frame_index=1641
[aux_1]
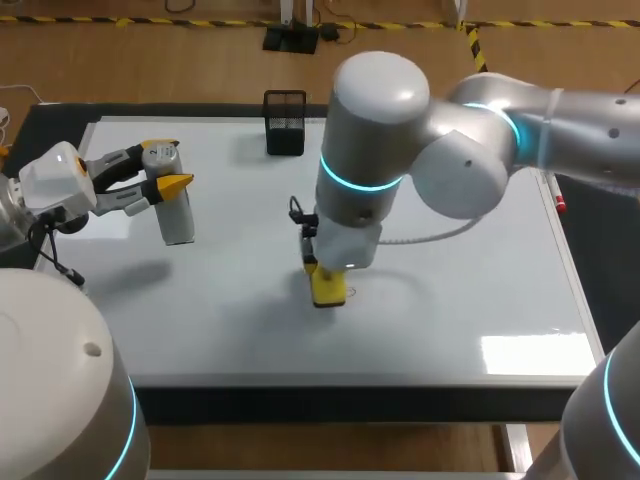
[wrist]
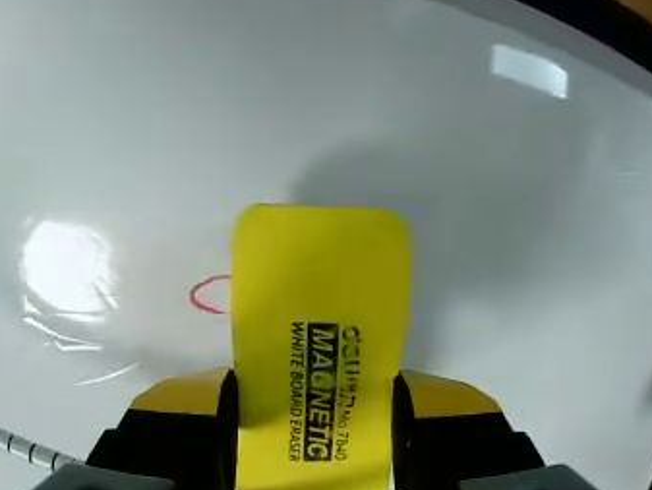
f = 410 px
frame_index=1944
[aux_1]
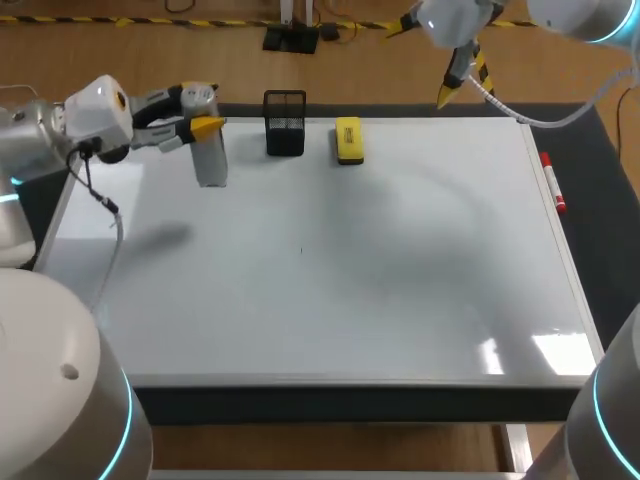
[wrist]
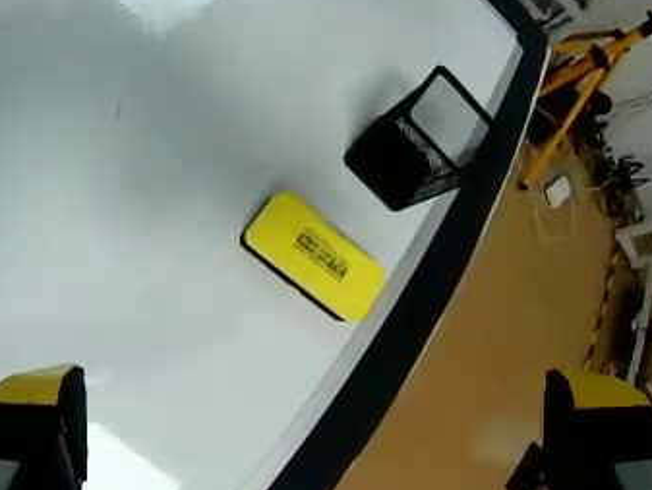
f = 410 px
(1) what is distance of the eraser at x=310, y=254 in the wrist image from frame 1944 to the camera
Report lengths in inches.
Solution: about 11.8 in
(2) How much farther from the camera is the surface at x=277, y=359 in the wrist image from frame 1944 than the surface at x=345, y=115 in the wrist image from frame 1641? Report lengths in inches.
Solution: 5.5 in
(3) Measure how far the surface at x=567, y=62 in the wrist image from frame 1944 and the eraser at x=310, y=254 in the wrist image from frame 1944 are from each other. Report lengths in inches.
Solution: about 82.4 in
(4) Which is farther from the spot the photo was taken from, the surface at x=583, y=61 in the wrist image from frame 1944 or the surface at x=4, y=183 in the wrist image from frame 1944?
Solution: the surface at x=583, y=61 in the wrist image from frame 1944
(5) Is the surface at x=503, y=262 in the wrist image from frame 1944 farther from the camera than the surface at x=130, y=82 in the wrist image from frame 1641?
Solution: yes
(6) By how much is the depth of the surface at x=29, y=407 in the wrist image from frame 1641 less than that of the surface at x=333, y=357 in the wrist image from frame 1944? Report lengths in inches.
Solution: 6.2 in
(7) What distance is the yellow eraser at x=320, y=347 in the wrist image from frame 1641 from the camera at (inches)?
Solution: about 4.2 in
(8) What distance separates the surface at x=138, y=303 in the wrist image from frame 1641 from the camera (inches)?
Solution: about 6.3 in
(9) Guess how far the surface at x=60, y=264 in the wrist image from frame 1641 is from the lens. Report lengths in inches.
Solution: about 6.0 in
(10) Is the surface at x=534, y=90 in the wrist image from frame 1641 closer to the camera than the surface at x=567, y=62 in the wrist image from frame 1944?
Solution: yes
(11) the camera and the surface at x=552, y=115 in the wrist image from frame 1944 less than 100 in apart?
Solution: yes
